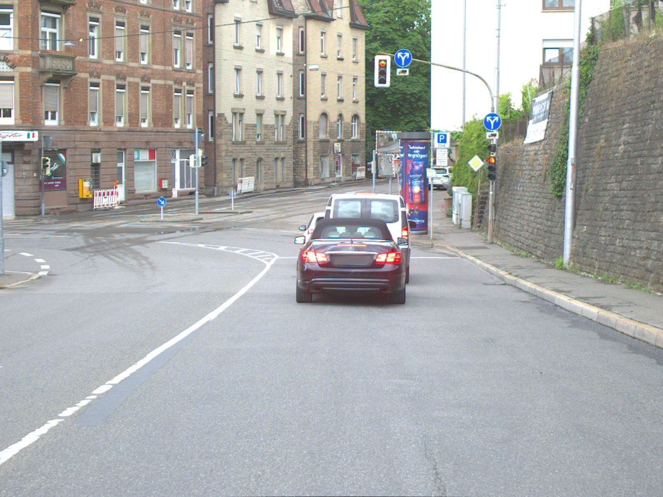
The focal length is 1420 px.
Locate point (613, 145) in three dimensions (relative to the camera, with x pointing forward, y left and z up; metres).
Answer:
(31.41, -6.25, 2.27)

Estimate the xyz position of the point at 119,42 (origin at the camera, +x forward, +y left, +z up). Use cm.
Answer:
(7885, 1179, 1136)

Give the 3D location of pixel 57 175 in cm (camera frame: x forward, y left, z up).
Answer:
(7241, 1397, 370)

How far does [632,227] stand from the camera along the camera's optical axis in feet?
90.0

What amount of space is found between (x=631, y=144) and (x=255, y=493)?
905 inches

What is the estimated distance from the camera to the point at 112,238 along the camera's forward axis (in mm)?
55367

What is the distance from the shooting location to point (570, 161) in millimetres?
35972

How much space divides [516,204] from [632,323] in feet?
99.4

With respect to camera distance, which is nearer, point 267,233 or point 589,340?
point 589,340

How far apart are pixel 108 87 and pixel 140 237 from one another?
81.4 ft

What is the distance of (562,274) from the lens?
31.5 meters

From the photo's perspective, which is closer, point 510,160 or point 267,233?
point 510,160

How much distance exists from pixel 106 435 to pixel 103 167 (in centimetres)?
6931

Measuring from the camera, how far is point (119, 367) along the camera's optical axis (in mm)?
13646

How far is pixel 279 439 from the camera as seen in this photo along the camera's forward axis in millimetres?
9309

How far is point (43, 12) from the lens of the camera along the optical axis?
232 feet

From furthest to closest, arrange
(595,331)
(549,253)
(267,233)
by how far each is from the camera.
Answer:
(267,233) > (549,253) > (595,331)

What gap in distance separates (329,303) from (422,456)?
14.4 metres

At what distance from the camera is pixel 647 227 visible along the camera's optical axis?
25965 millimetres

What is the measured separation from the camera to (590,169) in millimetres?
32673

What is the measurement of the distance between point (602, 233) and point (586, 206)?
209cm

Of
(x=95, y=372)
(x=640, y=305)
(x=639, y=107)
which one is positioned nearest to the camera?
(x=95, y=372)

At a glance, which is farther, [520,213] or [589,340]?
[520,213]
